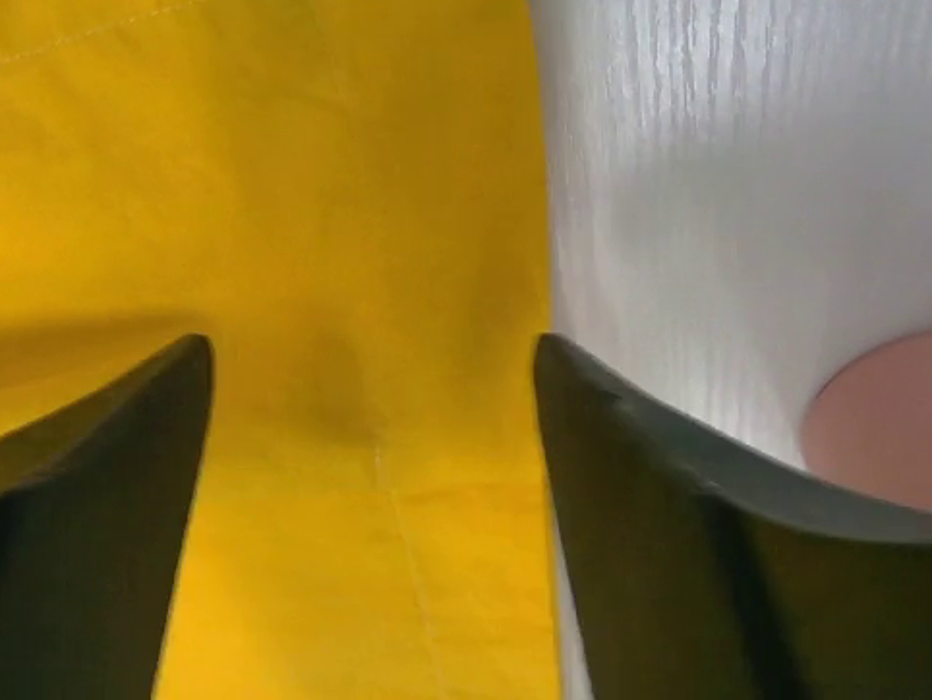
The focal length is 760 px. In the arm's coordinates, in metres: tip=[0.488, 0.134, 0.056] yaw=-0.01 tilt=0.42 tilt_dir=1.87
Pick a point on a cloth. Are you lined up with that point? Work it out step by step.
Cloth: pixel (258, 159)
Where the gripper would land: (392, 263)
Error right in the image ≈ -0.030 m
Error up in the image ≈ 0.025 m
Image right, in the arm's axes = (cos(yaw), sin(yaw)) = (cos(-0.01), sin(-0.01)) = (1.000, -0.010)
Image up, in the arm's axes = (-sin(yaw), cos(yaw)) = (0.010, 1.000)
Move = error right × image right + error up × image up = -0.030 × (1.000, -0.010) + 0.025 × (0.010, 1.000) = (-0.030, 0.025) m
Target = tip + move = (0.488, 0.134) + (-0.030, 0.025) = (0.458, 0.159) m
Length of the move = √((-0.030)² + 0.025²) = 0.039 m
Lined up (within 0.02 m)? 0.039 ≥ 0.02, so no
